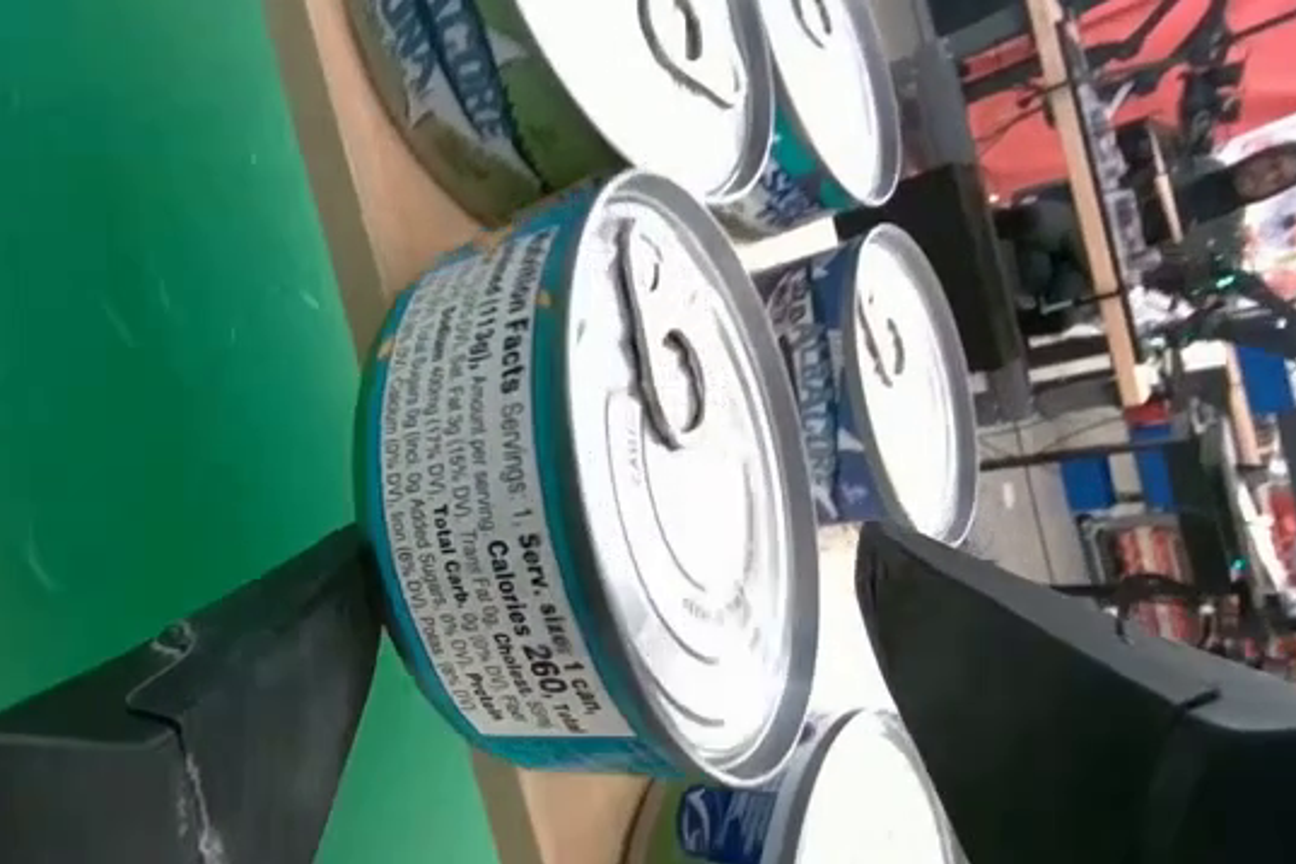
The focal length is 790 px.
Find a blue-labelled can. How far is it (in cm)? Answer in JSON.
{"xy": [582, 486], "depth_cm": 8.5}
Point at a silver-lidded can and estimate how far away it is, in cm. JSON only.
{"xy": [546, 92], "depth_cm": 11.3}
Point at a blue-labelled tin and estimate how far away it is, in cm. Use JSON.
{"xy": [845, 812], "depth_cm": 13.6}
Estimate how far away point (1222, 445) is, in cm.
237.3
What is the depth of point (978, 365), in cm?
217.0
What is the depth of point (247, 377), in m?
0.260
